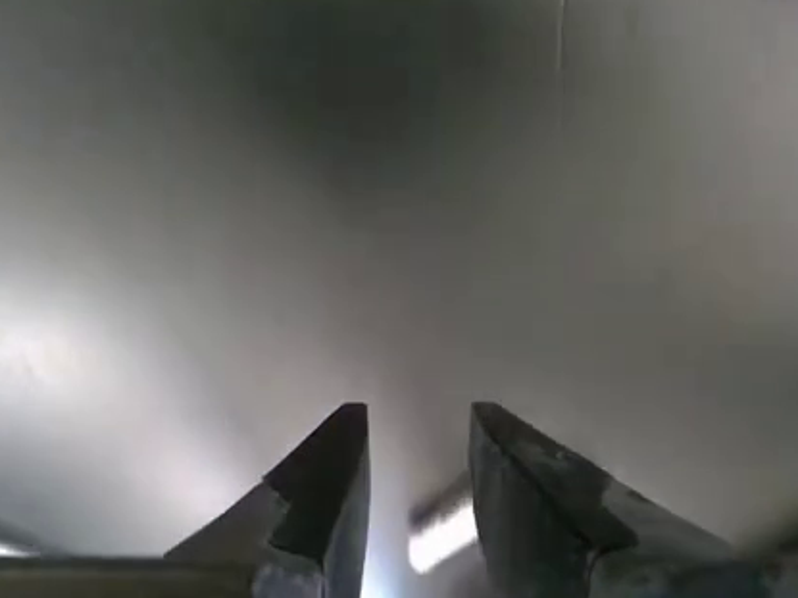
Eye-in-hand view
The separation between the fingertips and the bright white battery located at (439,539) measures 4.3in.
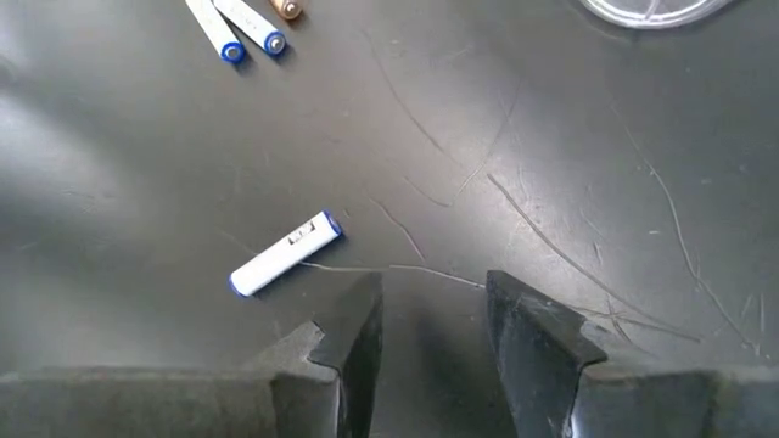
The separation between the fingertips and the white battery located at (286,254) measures 2.3in.
